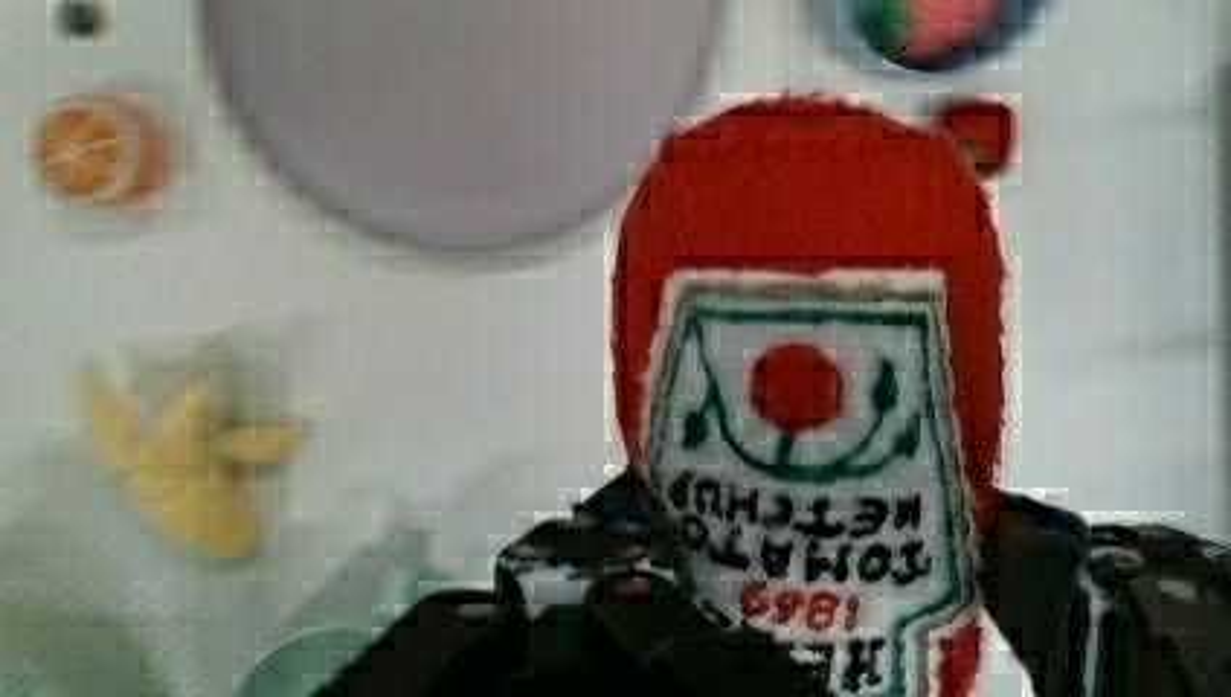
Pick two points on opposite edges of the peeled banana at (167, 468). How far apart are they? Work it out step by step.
True size ≈ 7.6 cm
Endpoints: (144, 516), (210, 383)
Size in the image = sqrt((210 - 144)^2 + (516 - 383)^2) = 148 px
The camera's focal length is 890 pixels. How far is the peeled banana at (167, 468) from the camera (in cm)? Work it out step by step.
Depth = focal length * true size / size in the image = 890 * 7.6 / 148 = 45.7 cm
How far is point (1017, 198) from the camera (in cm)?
45.6
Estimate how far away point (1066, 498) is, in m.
0.442
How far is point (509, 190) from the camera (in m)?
0.465
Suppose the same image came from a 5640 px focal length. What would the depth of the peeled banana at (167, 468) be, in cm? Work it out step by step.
Depth = focal length * true size / size in the image = 5640 * 7.6 / 148 = 289.6 cm
